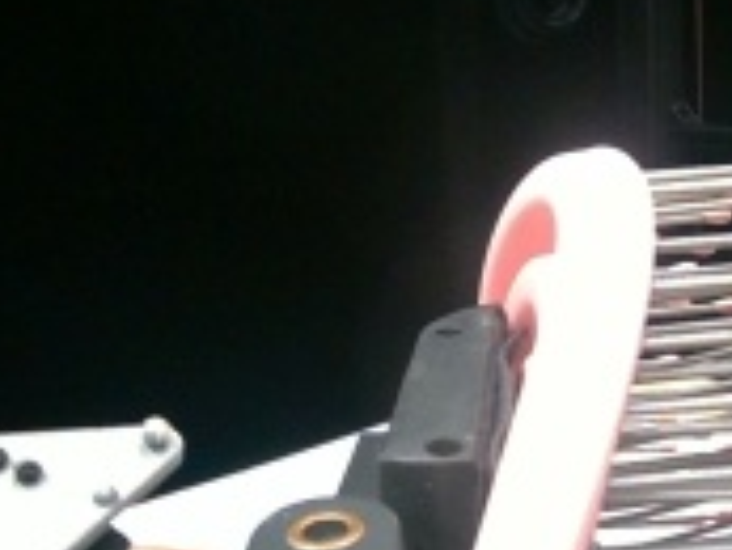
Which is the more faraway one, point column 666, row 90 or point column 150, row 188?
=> Point column 666, row 90.
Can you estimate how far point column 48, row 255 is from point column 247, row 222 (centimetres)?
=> 24 cm.
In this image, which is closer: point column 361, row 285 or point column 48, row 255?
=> Point column 48, row 255.
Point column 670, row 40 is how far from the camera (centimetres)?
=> 140 cm.
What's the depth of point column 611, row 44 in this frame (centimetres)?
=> 147 cm.
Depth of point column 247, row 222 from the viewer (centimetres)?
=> 128 cm.
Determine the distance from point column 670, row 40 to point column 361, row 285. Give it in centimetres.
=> 61 cm.
